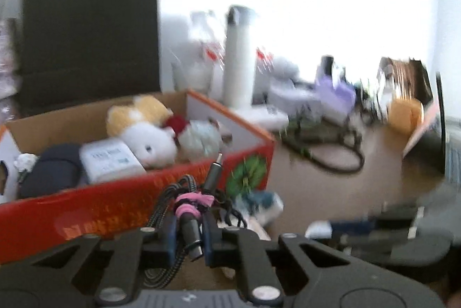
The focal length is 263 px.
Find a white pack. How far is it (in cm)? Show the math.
Pixel: (111, 160)
Edge pixels: (82, 166), (134, 155)
Size in the image = sqrt((134 - 82)**2 + (166 - 155)**2) = 53 px
Physical size ~ 6.4 cm
Depth = focal length * physical size / size in the image = 263 * 6.4 / 53 = 31.8 cm
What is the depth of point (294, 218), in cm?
27.6
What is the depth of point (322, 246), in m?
0.083
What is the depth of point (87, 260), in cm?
7.6
